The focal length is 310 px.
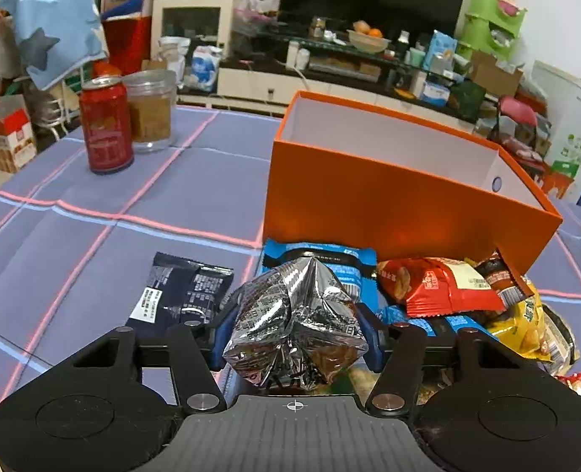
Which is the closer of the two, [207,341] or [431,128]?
[207,341]

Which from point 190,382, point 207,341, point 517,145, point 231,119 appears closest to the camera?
point 190,382

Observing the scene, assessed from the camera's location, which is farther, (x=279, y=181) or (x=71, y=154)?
(x=71, y=154)

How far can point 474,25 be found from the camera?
4.440 feet

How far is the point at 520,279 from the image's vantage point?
20.4 cm

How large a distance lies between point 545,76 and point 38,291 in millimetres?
2449

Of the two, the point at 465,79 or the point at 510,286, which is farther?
the point at 465,79

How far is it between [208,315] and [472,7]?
2.246 m

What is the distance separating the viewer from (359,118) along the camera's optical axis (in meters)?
0.362

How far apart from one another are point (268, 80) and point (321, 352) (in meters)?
1.560

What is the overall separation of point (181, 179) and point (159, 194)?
1.55 inches

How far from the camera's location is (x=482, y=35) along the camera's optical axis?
134.4 cm

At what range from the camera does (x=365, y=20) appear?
1.405 meters

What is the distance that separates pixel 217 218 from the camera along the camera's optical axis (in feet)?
1.021

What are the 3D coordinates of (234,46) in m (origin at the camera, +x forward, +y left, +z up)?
(1.476, 0.311, 1.032)

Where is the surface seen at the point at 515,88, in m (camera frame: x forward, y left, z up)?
(1.322, -1.286, 0.856)

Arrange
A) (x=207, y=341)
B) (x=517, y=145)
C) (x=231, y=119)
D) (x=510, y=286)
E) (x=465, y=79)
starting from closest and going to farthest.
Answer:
(x=207, y=341) → (x=510, y=286) → (x=231, y=119) → (x=517, y=145) → (x=465, y=79)

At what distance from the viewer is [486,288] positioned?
8.05 inches

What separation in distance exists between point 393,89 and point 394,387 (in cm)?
167.9

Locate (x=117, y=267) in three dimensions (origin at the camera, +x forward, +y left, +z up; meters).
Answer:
(0.243, 0.150, -0.027)

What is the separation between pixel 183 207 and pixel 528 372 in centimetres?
31.7

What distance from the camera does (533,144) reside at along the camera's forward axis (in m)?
1.303

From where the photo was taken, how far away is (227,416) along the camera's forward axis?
0.056m
